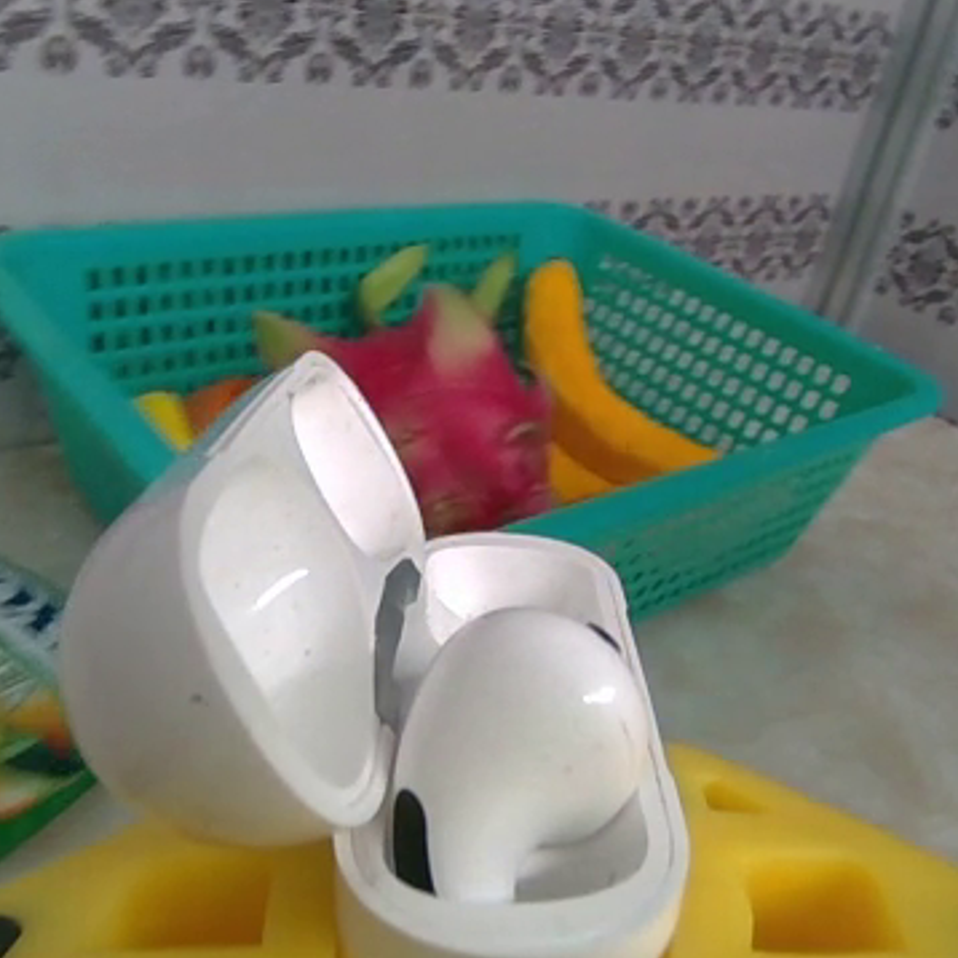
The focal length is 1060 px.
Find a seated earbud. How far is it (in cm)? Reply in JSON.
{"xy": [523, 750], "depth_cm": 6.0}
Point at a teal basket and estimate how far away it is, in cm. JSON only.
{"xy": [124, 311], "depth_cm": 45.7}
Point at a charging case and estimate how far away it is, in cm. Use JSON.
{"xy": [255, 619], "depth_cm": 5.7}
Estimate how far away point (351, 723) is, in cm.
6.4
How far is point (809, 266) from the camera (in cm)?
83.9
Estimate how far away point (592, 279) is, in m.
0.606
